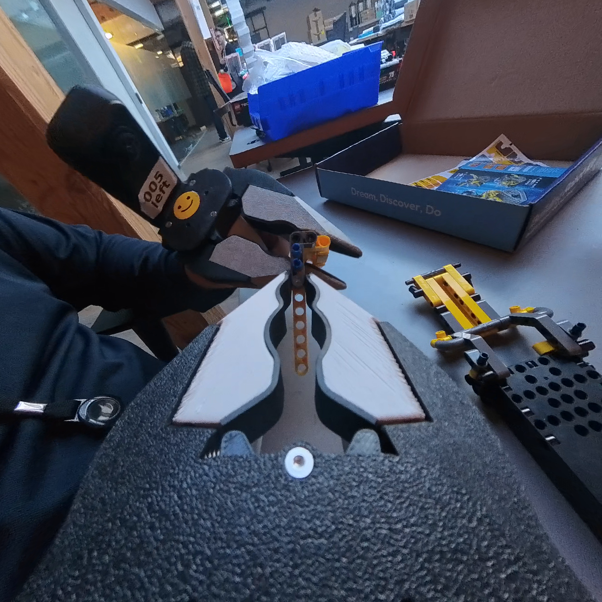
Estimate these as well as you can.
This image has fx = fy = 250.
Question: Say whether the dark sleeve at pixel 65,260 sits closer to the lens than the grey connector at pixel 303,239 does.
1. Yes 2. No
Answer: 2.

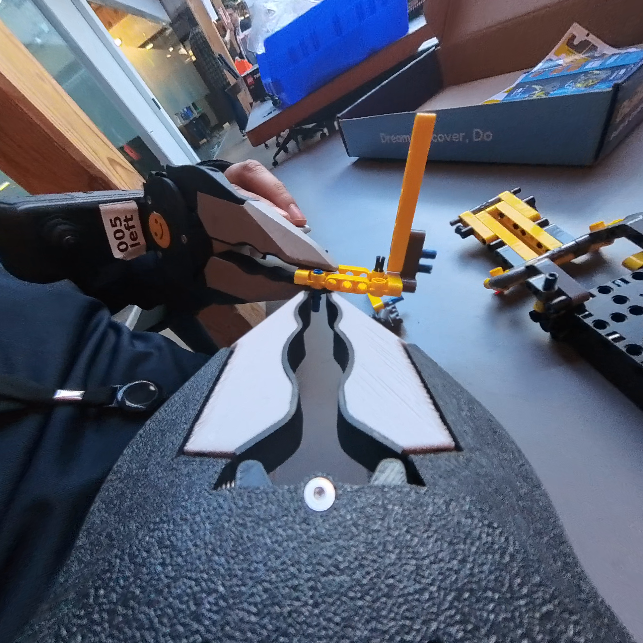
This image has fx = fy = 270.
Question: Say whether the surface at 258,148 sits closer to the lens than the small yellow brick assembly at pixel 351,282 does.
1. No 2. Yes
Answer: 1.

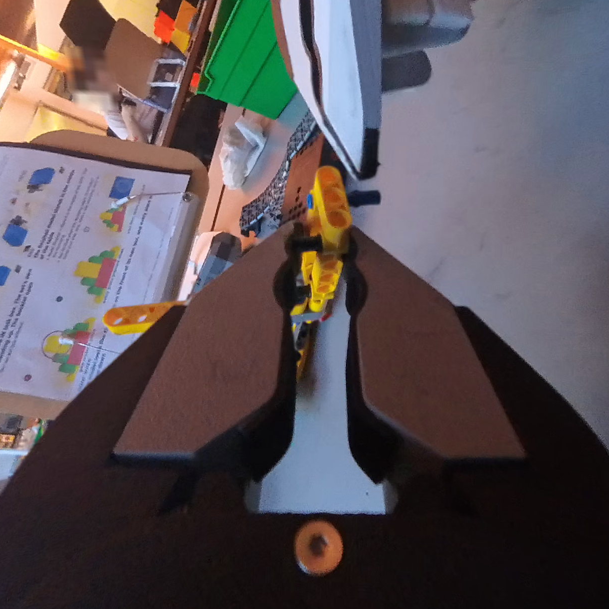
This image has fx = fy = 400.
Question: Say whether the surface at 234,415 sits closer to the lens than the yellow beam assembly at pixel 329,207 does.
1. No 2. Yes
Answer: 2.

